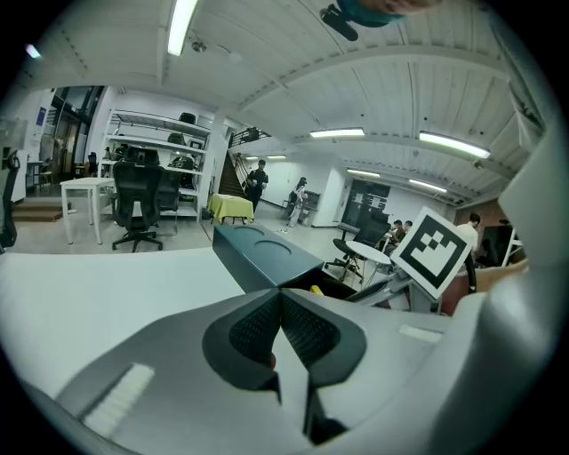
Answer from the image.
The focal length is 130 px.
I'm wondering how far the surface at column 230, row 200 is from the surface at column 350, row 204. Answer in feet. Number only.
18.5
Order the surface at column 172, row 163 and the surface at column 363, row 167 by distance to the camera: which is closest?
surface at column 172, row 163
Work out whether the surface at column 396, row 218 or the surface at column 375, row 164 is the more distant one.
surface at column 396, row 218
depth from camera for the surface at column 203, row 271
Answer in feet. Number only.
0.8
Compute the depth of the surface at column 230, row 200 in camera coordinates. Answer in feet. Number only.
7.5
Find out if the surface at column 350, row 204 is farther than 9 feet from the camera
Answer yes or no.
yes
